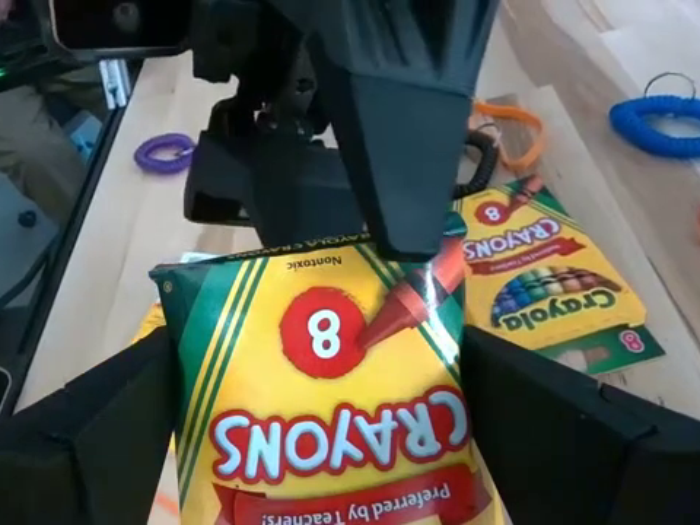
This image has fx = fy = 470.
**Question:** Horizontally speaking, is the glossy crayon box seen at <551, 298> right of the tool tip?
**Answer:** Yep.

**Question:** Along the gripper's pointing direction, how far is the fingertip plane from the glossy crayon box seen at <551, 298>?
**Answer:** 0.107 m.

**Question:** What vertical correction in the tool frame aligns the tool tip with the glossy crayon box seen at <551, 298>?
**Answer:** Down by 0.040 m.

